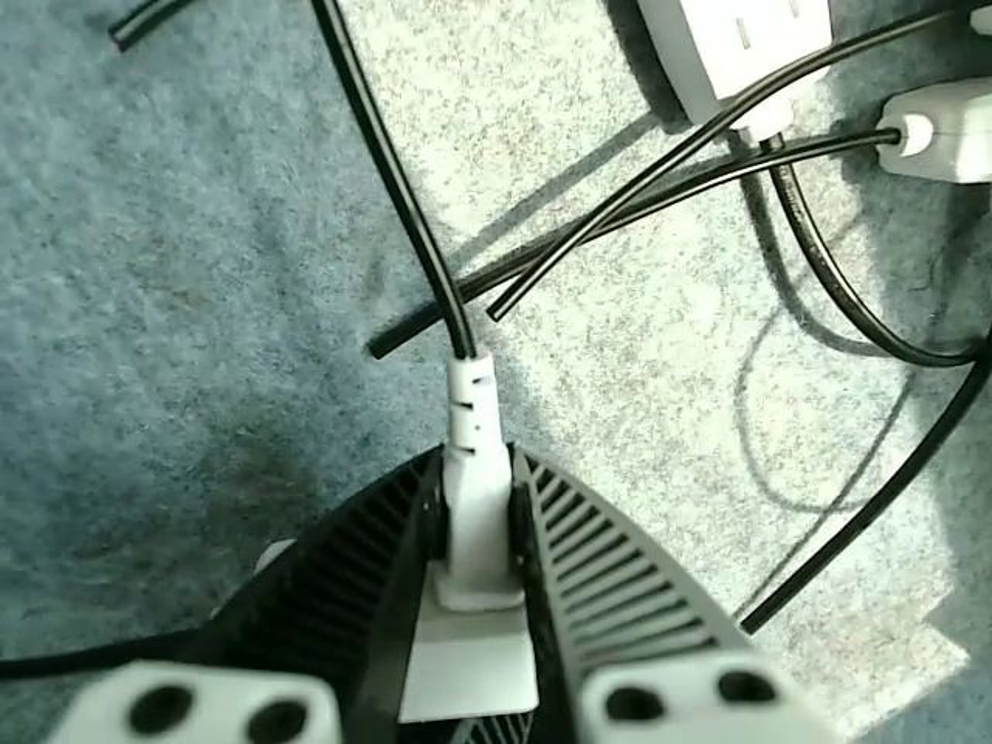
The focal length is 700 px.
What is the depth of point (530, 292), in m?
0.180
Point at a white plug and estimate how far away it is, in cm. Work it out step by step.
Position in the image: (941, 120)
Edge pixels: (935, 86), (935, 179)
Size in pixels = 179 - 86 = 93 px
Real size ≈ 2.3 cm
Distance = focal length · real size / size in pixels = 700 · 2.3 / 93 = 17.3 cm
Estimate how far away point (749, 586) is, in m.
0.247
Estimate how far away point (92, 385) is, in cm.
15.0
